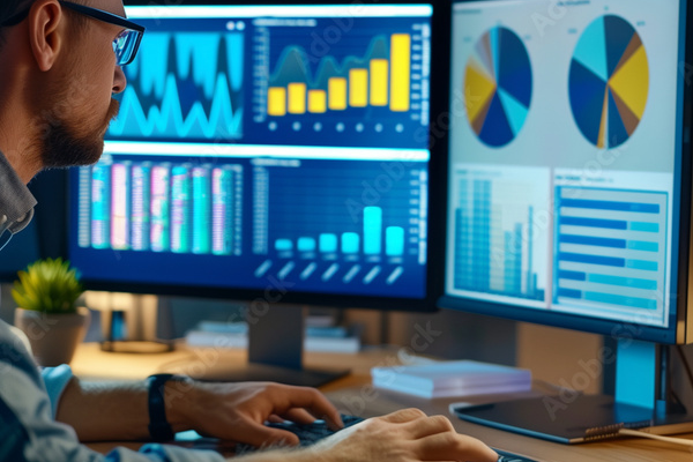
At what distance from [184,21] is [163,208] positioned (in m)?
0.28

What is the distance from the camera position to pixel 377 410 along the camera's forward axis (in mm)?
1368

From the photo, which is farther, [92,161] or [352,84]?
[352,84]

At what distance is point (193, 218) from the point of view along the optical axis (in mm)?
1565

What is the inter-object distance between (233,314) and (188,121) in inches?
51.6

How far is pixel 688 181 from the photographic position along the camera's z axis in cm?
122

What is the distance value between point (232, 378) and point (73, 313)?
26 centimetres

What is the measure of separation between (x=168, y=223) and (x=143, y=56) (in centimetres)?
25

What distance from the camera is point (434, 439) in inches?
39.8

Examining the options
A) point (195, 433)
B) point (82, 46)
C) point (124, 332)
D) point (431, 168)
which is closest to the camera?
point (82, 46)

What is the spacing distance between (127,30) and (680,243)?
65 centimetres

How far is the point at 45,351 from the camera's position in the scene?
1529 millimetres

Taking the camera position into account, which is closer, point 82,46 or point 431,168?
point 82,46

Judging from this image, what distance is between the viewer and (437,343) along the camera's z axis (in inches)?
117

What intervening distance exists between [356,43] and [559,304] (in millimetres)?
452

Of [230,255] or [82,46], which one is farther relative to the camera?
[230,255]

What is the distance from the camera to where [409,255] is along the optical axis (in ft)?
4.90

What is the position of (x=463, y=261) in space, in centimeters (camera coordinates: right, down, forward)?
(16, 4, 147)

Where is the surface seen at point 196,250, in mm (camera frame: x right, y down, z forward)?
(-221, 28, 1570)

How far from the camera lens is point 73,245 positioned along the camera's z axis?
63.7 inches

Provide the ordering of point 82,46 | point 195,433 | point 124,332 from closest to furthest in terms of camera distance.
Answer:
point 82,46 < point 195,433 < point 124,332

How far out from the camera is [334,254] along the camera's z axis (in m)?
1.52

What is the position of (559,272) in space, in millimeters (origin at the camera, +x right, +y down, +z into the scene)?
(266, 51, 1359)
